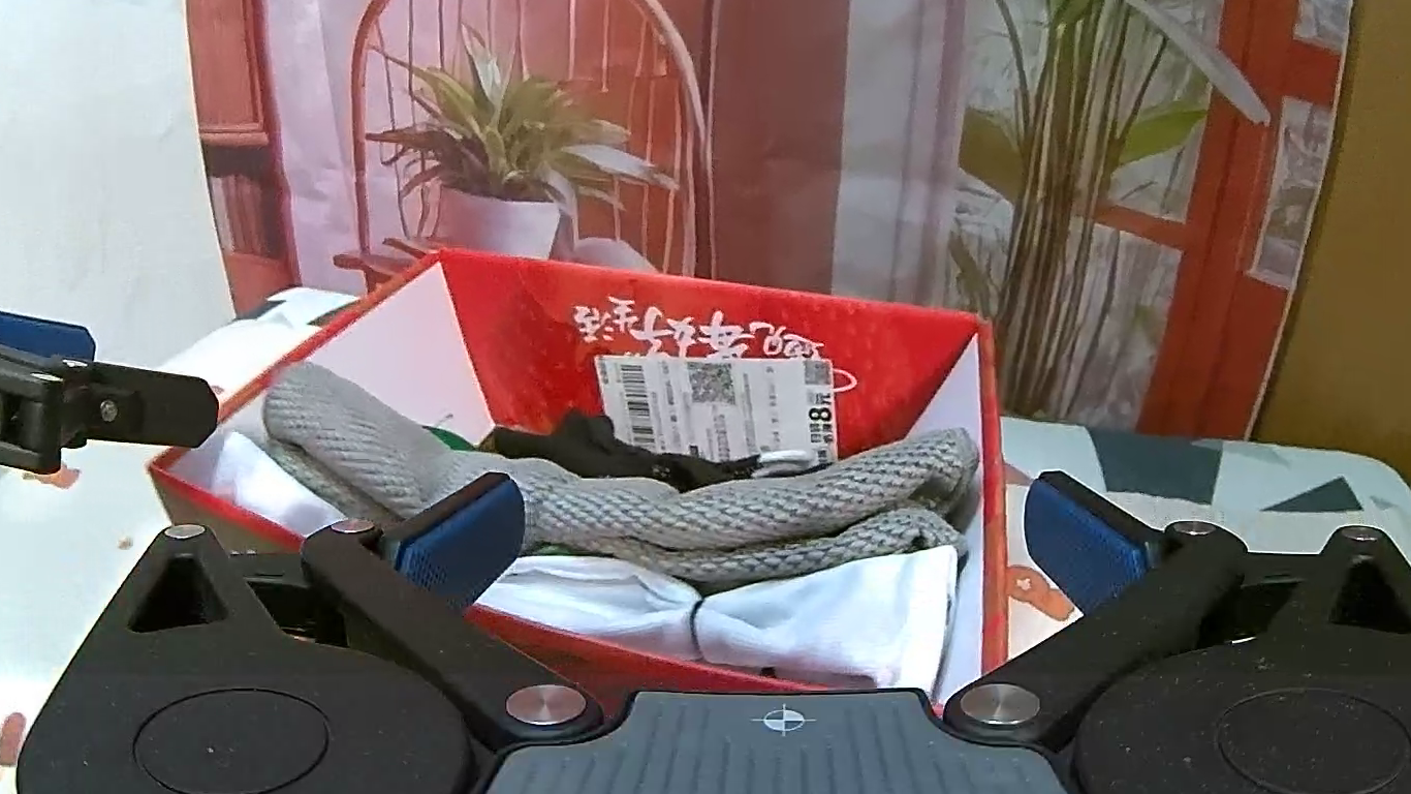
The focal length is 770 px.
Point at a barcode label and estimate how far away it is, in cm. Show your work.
Location: (704, 406)
Edge pixels: (603, 406), (835, 411)
Apparent span = √((835 - 603)² + (411 - 406)²) = 232 px
True span ≈ 12.9 cm
Distance = focal length · true span / apparent span = 770 · 12.9 / 232 = 42.8 cm
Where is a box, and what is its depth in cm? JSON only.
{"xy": [469, 341], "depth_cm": 42.9}
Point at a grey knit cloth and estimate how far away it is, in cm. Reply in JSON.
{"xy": [372, 462], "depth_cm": 26.3}
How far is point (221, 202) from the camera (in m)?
0.822
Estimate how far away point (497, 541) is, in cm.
11.6
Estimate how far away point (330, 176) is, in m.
0.759
